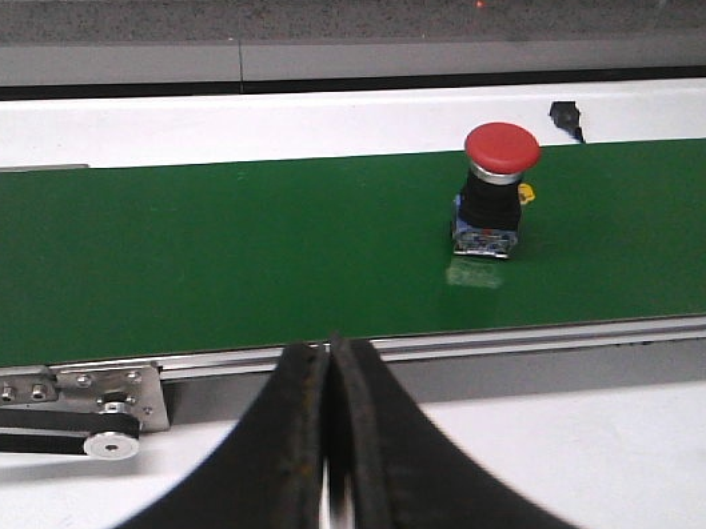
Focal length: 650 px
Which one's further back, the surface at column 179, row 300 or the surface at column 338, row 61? surface at column 338, row 61
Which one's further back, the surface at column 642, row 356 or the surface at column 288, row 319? surface at column 642, row 356
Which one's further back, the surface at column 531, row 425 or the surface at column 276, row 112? surface at column 276, row 112
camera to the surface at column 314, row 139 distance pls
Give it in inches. 22.0
